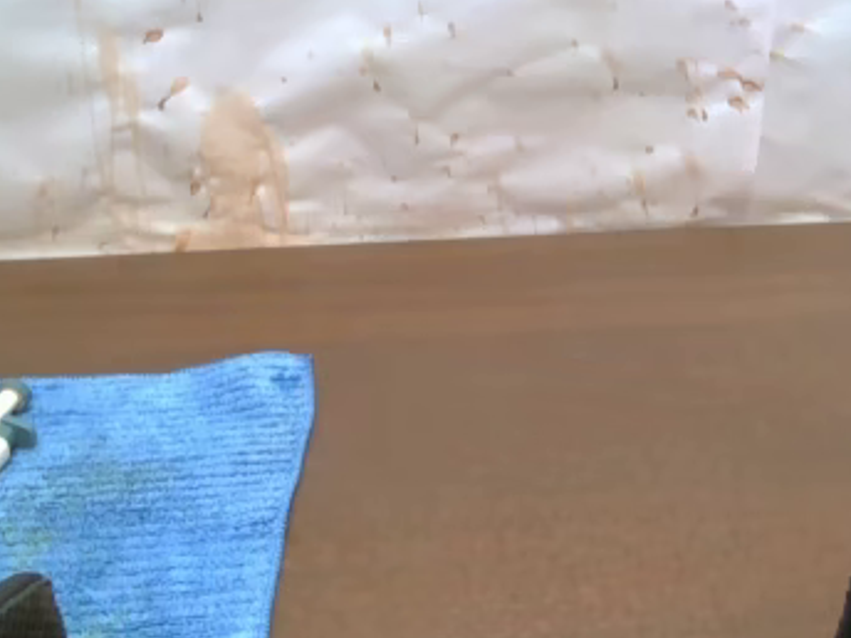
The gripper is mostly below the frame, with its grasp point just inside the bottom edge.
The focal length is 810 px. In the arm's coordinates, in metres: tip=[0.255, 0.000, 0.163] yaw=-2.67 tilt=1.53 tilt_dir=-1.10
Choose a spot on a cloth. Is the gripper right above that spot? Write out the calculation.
Cloth: pixel (191, 525)
Going straight down, the gripper lands: below the image
Offset right in the image ≈ -0.118 m
Offset up in the image ≈ 0.186 m
Image right, in the arm's axes = (cos(yaw), sin(yaw)) = (cos(-2.67), sin(-2.67)) = (-0.891, -0.454)
Image up, in the arm's axes = (-sin(yaw), cos(yaw)) = (0.454, -0.891)
Move = offset right * image right + offset up * image up = -0.118 * (-0.891, -0.454) + 0.186 * (0.454, -0.891) = (0.190, -0.112) m
New position = tip + move = (0.255, 0.000) + (0.190, -0.112) = (0.445, -0.112) m
Length of the move = sqrt(0.190^2 + (-0.112)^2) = 0.221 m
Lined up (within 0.02 m)? 0.221 >= 0.02, so no
